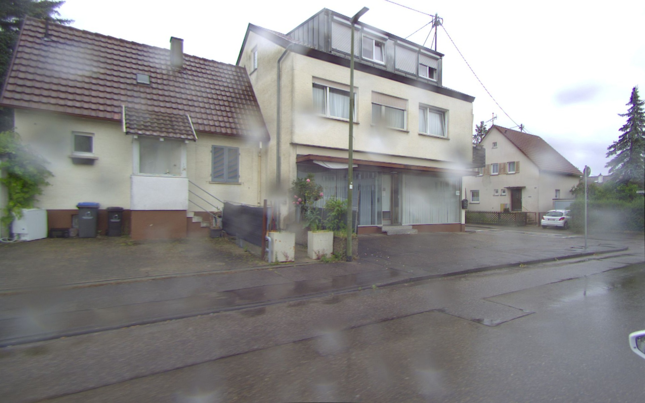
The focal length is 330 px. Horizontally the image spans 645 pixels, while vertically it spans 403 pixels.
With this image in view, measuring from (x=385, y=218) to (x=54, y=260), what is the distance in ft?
39.3

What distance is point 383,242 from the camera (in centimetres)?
1122

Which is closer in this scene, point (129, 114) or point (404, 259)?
point (404, 259)

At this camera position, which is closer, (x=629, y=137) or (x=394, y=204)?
(x=394, y=204)

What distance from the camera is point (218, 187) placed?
504 inches

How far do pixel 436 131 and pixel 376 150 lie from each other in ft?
14.3

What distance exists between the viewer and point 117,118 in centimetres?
1061

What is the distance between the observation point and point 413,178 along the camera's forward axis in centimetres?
1587

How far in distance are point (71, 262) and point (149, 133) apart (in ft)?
14.8

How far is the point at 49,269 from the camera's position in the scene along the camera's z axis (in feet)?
21.5

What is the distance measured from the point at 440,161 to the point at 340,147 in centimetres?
609

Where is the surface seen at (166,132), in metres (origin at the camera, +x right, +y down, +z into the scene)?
(-5.00, -2.15, 10.40)

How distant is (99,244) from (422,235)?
1091 centimetres

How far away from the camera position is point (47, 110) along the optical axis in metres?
10.0

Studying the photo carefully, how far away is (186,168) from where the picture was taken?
1214 centimetres

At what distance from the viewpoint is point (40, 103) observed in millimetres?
9734

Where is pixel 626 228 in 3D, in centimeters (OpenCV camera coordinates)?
(2153, 169, 2361)

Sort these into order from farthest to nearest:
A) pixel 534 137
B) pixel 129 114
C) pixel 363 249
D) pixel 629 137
pixel 534 137, pixel 629 137, pixel 129 114, pixel 363 249

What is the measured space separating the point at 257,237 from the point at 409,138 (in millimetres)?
9154

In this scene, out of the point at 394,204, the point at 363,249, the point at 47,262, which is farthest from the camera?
the point at 394,204

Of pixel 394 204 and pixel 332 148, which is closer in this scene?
pixel 332 148

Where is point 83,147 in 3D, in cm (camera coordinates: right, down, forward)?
(-775, -174, 1063)

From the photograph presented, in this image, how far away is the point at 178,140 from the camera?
10867 mm
